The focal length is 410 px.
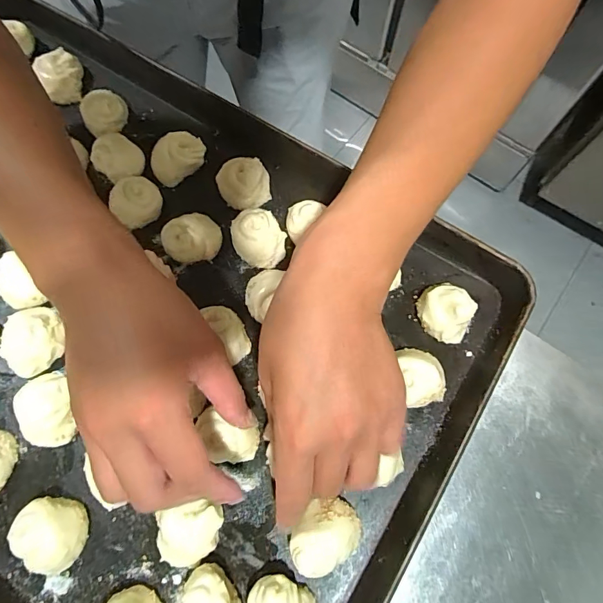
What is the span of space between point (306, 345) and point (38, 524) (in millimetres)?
214

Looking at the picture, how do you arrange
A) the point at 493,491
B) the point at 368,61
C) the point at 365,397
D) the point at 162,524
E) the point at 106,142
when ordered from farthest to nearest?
the point at 368,61, the point at 106,142, the point at 493,491, the point at 162,524, the point at 365,397

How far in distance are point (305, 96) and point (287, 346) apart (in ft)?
1.766

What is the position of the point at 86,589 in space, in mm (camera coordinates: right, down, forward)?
(-143, 191, 274)

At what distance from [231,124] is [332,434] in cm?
31.0

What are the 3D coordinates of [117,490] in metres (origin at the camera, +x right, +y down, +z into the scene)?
(-0.097, 0.100, 0.218)

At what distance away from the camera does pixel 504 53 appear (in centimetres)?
23.0

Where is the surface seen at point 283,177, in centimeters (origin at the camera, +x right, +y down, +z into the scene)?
(-1.7, -11.3, 37.5)

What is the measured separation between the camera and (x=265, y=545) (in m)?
0.282

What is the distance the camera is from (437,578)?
0.927 ft

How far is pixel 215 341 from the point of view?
0.241m

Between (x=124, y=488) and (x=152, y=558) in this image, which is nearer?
(x=124, y=488)

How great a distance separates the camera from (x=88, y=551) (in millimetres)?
281

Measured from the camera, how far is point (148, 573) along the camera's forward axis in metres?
0.276

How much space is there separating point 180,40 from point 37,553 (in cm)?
63.0

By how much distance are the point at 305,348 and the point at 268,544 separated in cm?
15.9

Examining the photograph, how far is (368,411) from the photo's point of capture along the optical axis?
0.698 ft

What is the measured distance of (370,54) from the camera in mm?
1224

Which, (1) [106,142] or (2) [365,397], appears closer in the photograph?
(2) [365,397]

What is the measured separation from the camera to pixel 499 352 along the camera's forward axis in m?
0.307

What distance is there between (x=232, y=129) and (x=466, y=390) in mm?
310

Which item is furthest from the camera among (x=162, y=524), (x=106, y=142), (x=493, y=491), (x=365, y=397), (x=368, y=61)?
(x=368, y=61)
